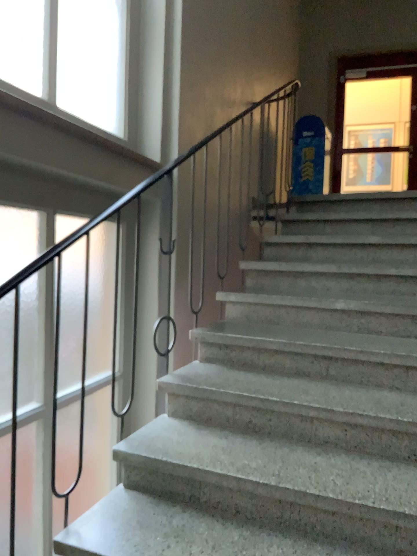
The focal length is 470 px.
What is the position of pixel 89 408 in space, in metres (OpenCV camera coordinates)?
(-0.55, 0.63, 2.17)

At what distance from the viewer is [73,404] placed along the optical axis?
2141 mm

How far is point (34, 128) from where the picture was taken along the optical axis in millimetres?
1623

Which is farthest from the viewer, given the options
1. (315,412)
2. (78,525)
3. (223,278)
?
(223,278)

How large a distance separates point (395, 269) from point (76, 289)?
5.39 feet

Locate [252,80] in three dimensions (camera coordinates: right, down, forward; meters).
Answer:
(0.39, -1.70, 4.16)

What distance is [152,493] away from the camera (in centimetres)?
166

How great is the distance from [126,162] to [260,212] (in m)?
1.27

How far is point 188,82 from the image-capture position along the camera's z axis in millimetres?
2826

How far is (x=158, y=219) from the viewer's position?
8.63ft

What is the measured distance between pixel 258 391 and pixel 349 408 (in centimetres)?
35

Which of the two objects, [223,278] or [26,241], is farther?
[223,278]

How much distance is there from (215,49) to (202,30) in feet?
0.82

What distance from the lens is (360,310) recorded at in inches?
89.3

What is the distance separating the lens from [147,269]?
2516 millimetres

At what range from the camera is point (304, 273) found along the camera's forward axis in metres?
2.69

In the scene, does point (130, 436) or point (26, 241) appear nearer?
point (130, 436)

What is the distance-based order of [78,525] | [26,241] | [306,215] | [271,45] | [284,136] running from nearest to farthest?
[78,525] < [26,241] < [306,215] < [284,136] < [271,45]

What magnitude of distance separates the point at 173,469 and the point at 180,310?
4.44 feet

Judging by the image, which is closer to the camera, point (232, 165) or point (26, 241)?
point (26, 241)

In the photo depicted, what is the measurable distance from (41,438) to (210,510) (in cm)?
69

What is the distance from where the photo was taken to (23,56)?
6.01 ft

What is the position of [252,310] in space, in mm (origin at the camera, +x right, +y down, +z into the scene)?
(235, 205, 2479)
